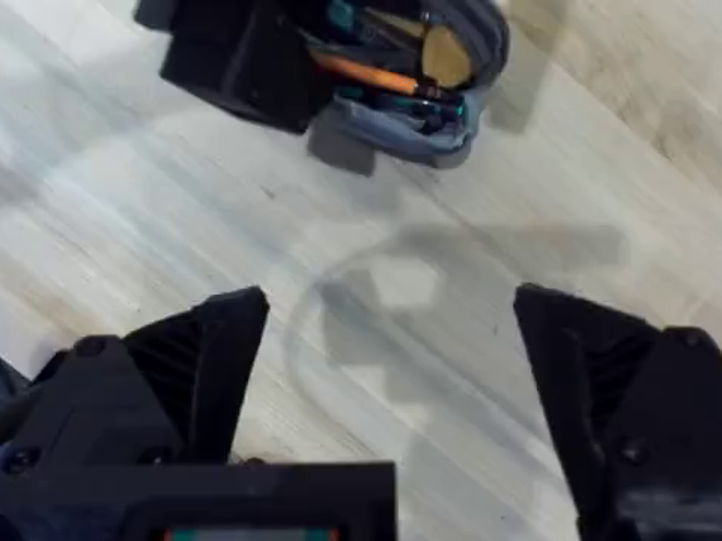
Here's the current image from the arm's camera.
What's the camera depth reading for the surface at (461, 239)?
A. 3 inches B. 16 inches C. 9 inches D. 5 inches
B
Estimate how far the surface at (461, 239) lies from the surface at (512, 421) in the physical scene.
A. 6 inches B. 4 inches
A
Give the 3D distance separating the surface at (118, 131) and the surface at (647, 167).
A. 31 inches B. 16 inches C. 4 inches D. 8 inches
B
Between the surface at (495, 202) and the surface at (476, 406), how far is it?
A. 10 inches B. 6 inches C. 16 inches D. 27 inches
B
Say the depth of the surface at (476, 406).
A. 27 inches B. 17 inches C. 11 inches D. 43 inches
B
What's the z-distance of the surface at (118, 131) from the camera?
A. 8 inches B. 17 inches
B
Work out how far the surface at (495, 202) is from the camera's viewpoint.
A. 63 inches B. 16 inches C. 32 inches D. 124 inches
B
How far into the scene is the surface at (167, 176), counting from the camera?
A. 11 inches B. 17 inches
B
